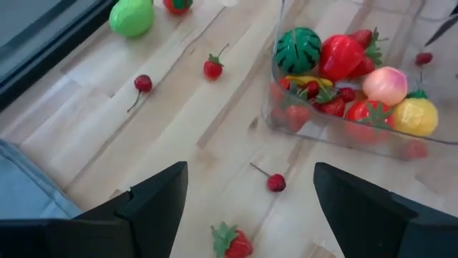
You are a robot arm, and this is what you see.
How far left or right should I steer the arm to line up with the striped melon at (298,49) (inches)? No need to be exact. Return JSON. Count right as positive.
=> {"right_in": 3}
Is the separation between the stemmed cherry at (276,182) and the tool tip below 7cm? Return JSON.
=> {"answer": false}
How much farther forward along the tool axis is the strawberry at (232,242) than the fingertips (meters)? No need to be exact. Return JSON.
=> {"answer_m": 0.09}
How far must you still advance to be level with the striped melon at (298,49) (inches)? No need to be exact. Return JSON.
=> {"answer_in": 8}
